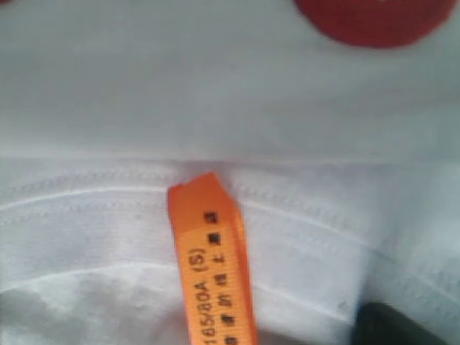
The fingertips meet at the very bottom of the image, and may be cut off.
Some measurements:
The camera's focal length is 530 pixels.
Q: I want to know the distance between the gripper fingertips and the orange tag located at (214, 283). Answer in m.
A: Roughly 0.022 meters.
